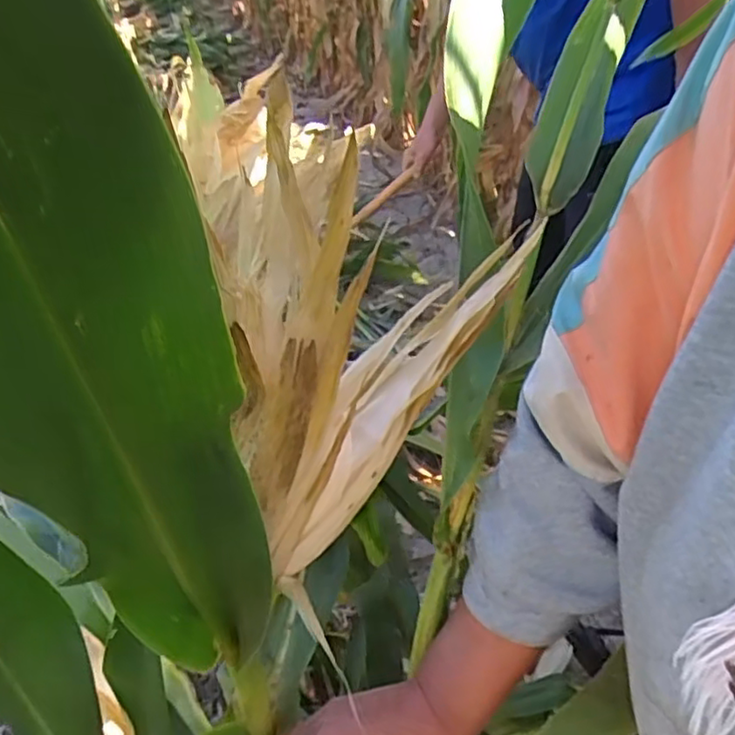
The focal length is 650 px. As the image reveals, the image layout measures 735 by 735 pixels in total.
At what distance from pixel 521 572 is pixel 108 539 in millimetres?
234

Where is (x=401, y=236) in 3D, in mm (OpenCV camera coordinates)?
(116, -449, 2232)

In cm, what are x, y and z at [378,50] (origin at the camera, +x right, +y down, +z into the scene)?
(3.5, -101.7, 208.1)

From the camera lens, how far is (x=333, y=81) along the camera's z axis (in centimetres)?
245.3

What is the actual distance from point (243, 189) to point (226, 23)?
244.2 centimetres

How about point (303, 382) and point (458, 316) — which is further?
point (458, 316)

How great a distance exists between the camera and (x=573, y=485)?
0.35 m

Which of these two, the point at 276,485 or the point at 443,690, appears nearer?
the point at 276,485

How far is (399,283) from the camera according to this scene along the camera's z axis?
2.00 m

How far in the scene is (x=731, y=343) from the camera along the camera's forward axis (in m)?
0.22

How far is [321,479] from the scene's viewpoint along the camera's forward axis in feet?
0.96

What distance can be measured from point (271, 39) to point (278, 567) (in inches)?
104.35

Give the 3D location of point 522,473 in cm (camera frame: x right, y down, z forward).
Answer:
(8.9, 6.1, 37.1)

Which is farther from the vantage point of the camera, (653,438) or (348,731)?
(348,731)

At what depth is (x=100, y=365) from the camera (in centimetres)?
16.3

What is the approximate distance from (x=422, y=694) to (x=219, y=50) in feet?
7.84

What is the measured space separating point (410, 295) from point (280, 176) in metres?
1.78

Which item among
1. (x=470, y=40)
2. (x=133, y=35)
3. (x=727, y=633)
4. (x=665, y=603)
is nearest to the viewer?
(x=727, y=633)

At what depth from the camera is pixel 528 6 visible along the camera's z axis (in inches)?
15.58

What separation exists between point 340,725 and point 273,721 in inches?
2.53

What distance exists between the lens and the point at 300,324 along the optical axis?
0.902ft

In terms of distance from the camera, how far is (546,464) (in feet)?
1.17

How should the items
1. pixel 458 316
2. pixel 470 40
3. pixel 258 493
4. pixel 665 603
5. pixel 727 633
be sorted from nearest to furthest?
pixel 727 633 → pixel 665 603 → pixel 258 493 → pixel 458 316 → pixel 470 40
